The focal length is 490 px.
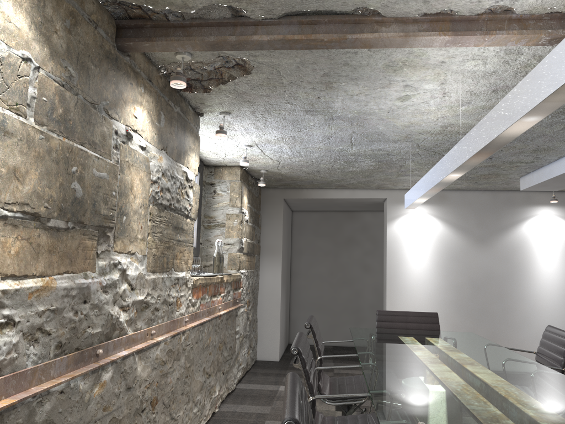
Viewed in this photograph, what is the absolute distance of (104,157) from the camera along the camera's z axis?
1.92 meters

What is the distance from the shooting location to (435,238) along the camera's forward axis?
235 inches

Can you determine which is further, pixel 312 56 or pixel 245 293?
pixel 245 293

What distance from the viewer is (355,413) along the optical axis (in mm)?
3924

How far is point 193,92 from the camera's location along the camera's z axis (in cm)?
285

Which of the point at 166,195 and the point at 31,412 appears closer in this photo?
the point at 31,412

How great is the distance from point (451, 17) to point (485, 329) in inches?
188

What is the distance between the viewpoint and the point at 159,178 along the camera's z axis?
8.19 ft

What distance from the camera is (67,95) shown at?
165 cm

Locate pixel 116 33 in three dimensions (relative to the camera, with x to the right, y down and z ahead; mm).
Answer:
(-701, -755, 2070)

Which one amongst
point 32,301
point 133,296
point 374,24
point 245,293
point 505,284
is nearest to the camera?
point 32,301

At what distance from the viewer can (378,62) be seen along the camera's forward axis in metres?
2.36

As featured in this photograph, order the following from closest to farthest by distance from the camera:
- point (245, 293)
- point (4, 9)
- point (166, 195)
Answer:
point (4, 9) < point (166, 195) < point (245, 293)

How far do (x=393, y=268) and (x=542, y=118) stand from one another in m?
4.64

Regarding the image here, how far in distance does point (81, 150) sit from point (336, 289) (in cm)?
600

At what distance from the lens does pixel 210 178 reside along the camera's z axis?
16.2 feet

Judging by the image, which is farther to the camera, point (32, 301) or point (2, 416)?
point (32, 301)

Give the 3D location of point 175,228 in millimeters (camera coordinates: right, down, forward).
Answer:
(-615, 93, 2805)

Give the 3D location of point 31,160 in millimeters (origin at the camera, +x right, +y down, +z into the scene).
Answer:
(-743, -153, 1450)

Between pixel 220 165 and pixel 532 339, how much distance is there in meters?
4.14

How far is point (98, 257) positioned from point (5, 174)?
24.8 inches

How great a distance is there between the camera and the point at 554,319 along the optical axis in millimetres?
5742

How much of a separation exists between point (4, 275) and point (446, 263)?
5.37 metres
